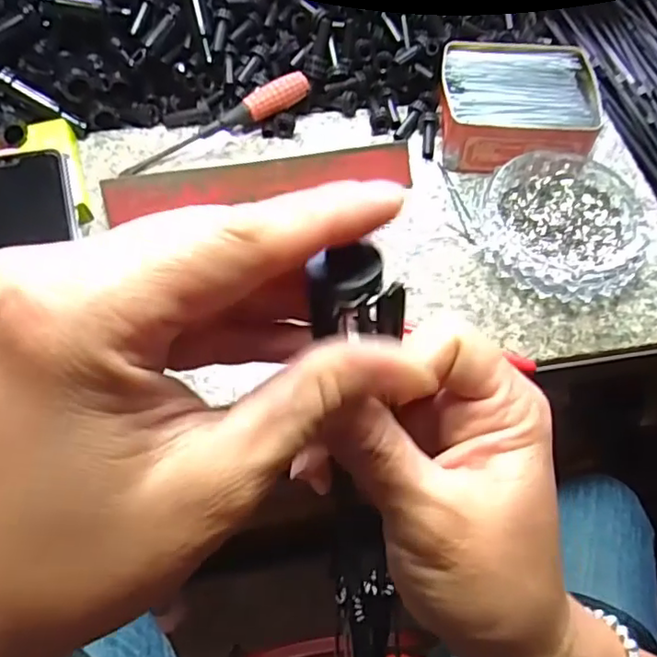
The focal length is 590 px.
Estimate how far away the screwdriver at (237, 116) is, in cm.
47.7
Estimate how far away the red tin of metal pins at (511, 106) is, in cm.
48.1
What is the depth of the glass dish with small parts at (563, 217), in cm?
43.6
